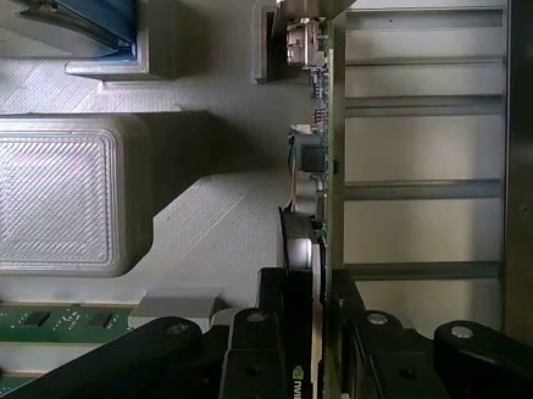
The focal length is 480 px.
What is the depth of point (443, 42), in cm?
22.2
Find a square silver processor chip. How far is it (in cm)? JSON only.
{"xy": [62, 181], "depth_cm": 8.0}
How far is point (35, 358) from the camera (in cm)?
23.2
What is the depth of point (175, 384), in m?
0.095
